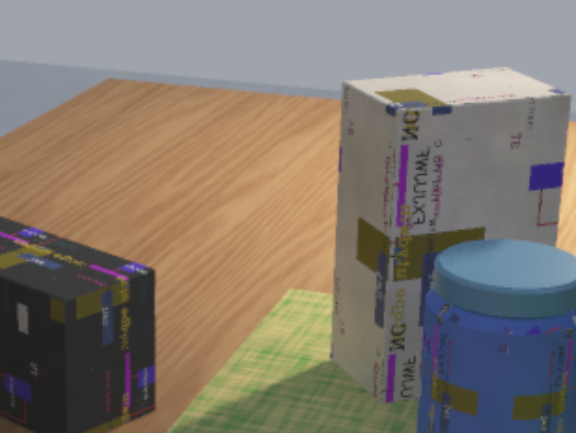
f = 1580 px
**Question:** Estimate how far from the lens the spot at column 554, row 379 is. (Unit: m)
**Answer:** 0.717 m

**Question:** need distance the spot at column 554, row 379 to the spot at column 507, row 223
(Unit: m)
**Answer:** 0.140 m

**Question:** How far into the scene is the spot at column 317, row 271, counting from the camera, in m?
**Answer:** 1.037 m

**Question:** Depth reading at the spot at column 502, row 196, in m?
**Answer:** 0.832 m

